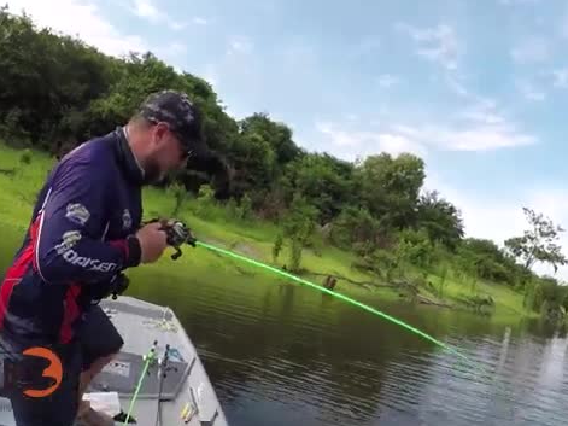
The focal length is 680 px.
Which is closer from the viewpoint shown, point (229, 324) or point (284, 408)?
point (284, 408)

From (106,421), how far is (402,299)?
51.8 metres

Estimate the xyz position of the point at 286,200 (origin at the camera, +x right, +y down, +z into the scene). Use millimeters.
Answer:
(278, -1298, 73351)

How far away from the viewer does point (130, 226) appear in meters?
4.33

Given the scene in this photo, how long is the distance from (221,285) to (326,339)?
424 inches

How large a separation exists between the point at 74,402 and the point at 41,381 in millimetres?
325

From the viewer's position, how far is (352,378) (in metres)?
19.6

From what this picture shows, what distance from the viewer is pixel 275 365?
60.8ft

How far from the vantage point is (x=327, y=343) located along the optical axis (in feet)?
79.6

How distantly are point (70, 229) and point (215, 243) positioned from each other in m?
45.0

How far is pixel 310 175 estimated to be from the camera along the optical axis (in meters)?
79.3

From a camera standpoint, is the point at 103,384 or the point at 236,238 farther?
the point at 236,238

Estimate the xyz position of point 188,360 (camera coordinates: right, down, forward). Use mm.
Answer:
(-1390, 2153, 10029)

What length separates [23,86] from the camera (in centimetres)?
6488

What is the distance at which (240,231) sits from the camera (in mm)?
58423

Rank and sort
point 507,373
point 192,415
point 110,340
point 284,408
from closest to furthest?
point 110,340, point 192,415, point 284,408, point 507,373

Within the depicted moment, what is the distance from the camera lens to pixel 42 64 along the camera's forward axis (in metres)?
66.0

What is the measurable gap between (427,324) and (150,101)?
1435 inches

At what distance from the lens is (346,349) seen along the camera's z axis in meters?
24.2

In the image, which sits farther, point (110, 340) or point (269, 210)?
point (269, 210)

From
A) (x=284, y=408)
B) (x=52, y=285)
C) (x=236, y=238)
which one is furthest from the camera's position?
(x=236, y=238)

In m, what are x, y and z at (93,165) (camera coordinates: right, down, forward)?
(-1.08, -0.27, 3.93)

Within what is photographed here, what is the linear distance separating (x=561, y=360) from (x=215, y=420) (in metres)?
32.4
